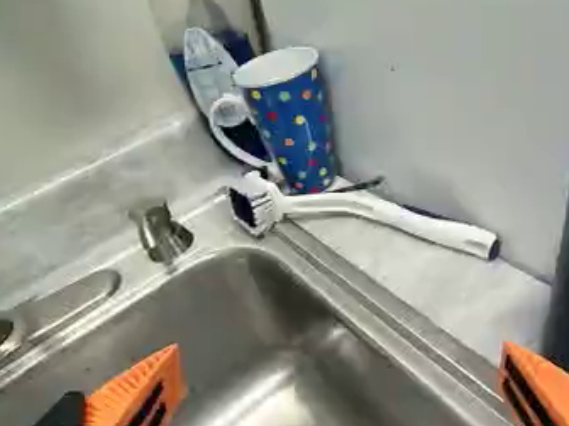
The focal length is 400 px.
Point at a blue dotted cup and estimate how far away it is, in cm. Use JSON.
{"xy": [281, 85], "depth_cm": 38.0}
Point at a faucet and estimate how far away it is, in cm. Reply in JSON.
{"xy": [165, 239], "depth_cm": 44.8}
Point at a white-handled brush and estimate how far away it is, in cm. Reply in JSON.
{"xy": [259, 205], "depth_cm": 42.3}
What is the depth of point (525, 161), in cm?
29.1
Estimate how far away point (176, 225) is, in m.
0.46
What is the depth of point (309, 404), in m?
0.51
